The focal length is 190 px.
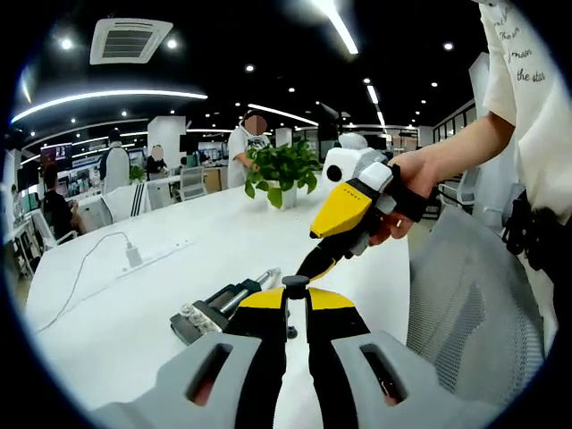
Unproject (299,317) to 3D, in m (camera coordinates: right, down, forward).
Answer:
(0.010, 0.169, 0.254)

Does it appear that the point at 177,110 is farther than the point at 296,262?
Yes

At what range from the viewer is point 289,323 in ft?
0.793

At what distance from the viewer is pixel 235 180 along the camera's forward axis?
171.4 centimetres

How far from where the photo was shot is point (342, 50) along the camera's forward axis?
236.0 centimetres

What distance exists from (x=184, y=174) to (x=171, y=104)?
287.1 cm

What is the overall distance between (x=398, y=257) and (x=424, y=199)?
0.260m

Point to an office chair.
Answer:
(465, 286)

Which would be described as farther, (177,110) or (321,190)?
(177,110)

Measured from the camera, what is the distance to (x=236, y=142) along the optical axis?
165.5 cm

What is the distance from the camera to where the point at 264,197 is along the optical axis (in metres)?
1.067

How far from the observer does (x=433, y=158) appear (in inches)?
7.21

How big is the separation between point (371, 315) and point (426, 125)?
6.571 m

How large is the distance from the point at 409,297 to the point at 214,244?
499mm

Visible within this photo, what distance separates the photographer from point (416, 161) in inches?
7.37

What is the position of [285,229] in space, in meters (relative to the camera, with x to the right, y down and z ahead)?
(-0.024, 0.071, 0.605)

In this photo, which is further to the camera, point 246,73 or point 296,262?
point 246,73

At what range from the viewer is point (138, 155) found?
395.2 cm
